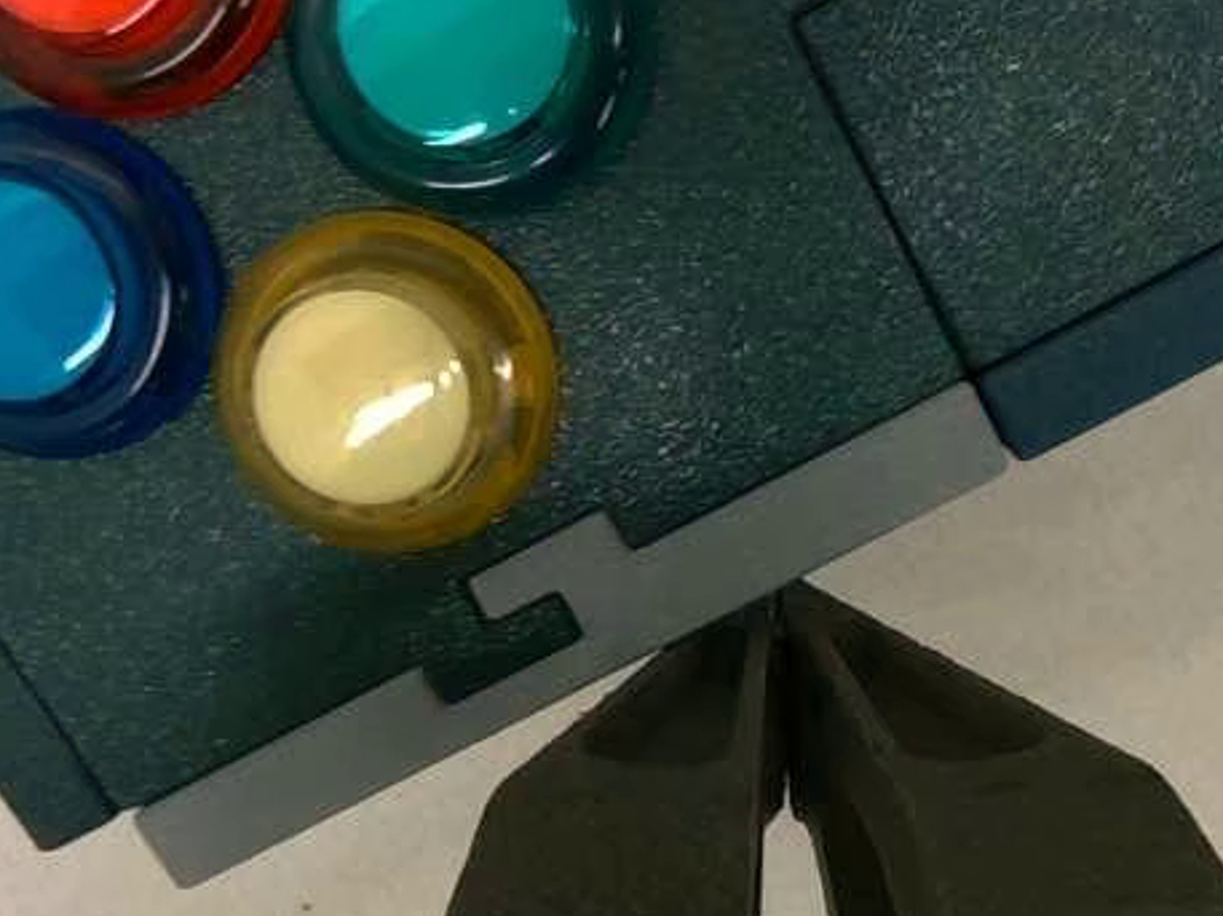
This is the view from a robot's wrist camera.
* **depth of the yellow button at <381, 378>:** 0.107m.
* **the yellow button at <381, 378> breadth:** 0.032m.
